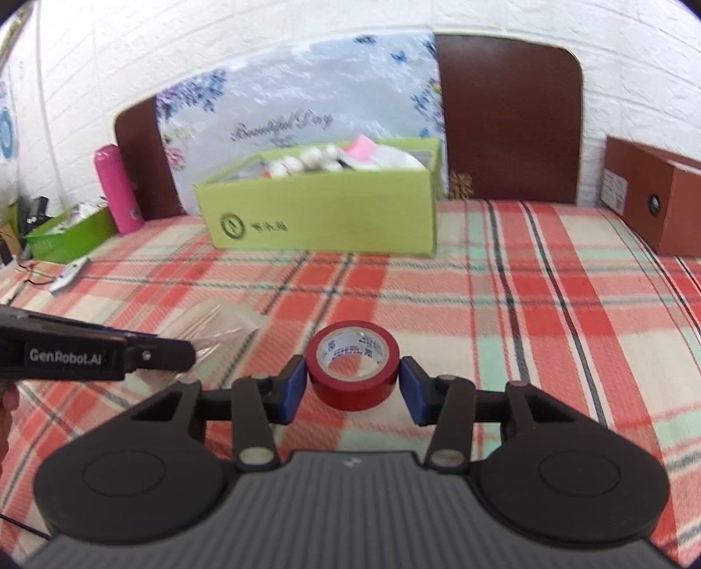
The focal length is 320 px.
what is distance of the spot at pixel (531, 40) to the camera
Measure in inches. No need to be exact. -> 12 in
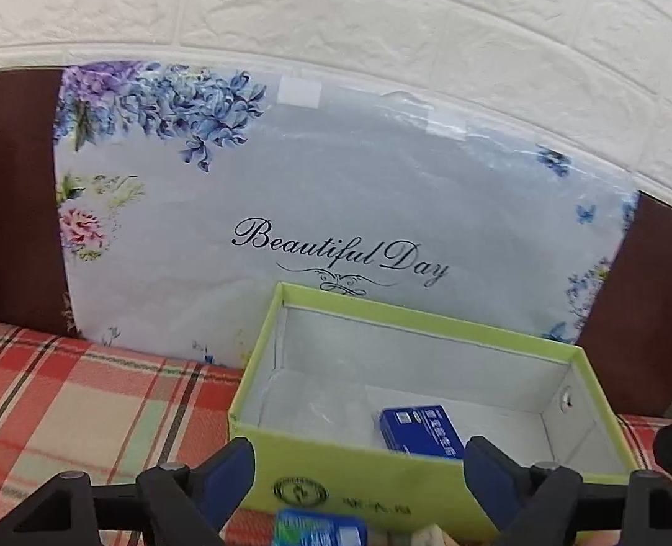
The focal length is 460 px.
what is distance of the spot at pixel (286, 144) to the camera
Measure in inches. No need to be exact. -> 13 in
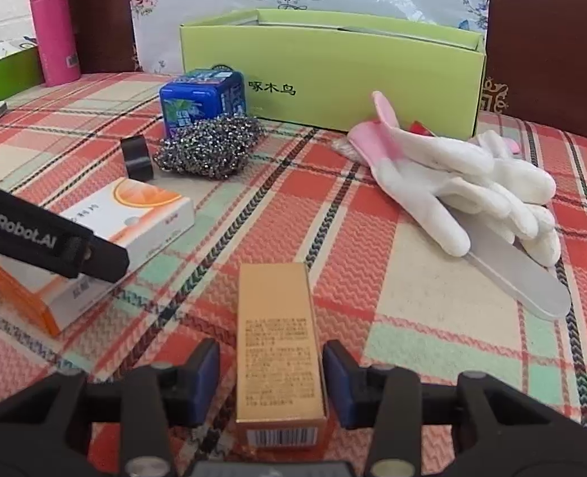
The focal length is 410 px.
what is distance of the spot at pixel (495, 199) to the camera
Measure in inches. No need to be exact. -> 8 in
